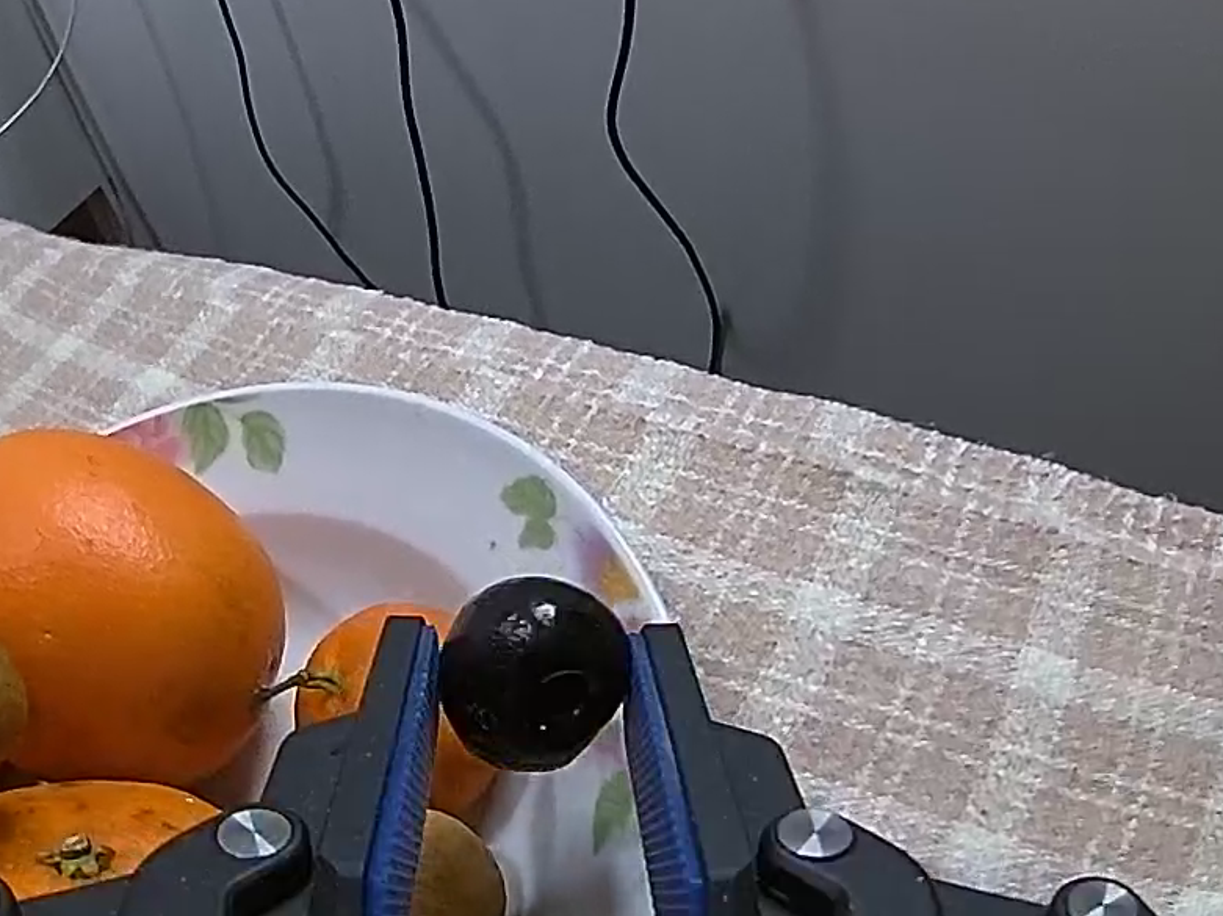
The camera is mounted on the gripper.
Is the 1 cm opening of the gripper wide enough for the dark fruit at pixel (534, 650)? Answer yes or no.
no
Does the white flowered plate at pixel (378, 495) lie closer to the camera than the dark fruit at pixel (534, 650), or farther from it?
farther
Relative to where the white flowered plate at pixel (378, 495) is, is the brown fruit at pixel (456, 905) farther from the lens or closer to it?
closer
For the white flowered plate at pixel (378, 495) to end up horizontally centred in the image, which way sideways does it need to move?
right
